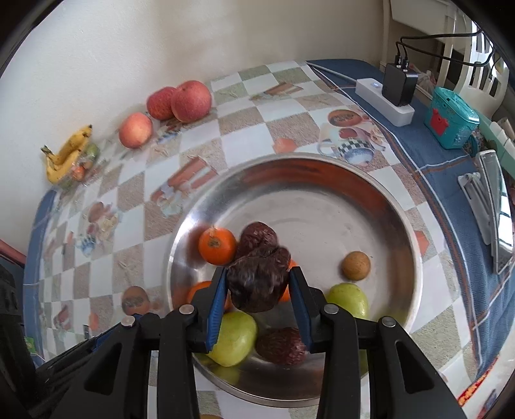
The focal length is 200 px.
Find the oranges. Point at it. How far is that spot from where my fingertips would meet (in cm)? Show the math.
Where the fingertips would meet: pixel (258, 276), depth: about 12.9 cm
Oranges: pixel (217, 247), depth: about 16.9 cm
Forward = object depth - fingertip depth = 16.9 - 12.9 = 4.0 cm
Right of the fingertips: about -3.5 cm
Down from the fingertips: about -1.4 cm
Total distance = sqrt(forward^2 + right^2 + down^2) = sqrt(4.0^2 + (-3.5)^2 + (-1.4)^2) = 5.5 cm
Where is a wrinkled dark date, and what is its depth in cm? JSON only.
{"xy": [257, 280], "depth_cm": 10.2}
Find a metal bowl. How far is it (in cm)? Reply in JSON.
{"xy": [322, 190], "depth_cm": 19.5}
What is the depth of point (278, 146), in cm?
23.4
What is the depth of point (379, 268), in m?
0.15
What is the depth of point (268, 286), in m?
0.10
